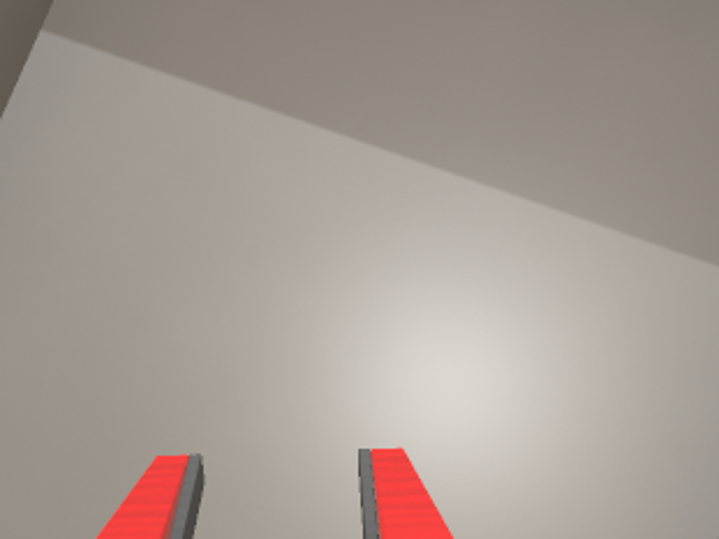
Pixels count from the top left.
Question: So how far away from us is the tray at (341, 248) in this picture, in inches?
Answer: 7.4 inches

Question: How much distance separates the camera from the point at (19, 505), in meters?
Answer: 0.191 meters

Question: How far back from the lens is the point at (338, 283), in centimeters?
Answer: 18.6 centimeters

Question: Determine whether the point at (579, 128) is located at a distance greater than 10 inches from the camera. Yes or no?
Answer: No

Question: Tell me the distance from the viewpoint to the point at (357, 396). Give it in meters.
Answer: 0.181 meters

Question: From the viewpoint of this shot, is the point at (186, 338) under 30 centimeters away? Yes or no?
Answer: Yes

